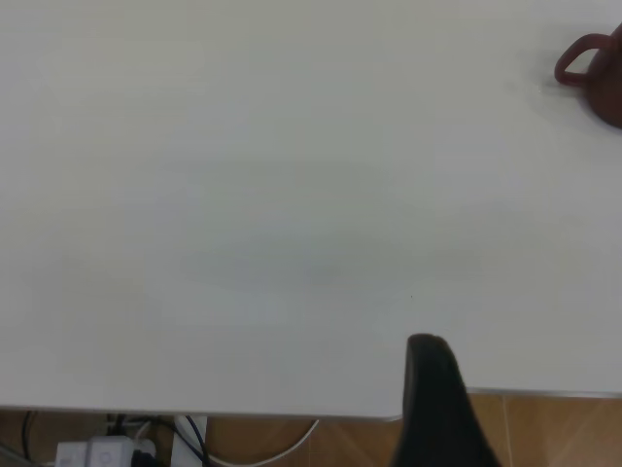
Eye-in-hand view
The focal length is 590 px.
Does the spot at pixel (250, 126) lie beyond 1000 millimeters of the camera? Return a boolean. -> false
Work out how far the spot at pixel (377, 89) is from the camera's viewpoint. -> Seen from the camera, the spot at pixel (377, 89) lies at a depth of 590 millimeters.
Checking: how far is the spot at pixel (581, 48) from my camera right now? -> Seen from the camera, the spot at pixel (581, 48) lies at a depth of 529 millimeters.
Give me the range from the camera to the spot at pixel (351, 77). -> The estimated depth of the spot at pixel (351, 77) from the camera is 595 millimeters.
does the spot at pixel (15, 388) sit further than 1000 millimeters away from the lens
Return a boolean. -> false
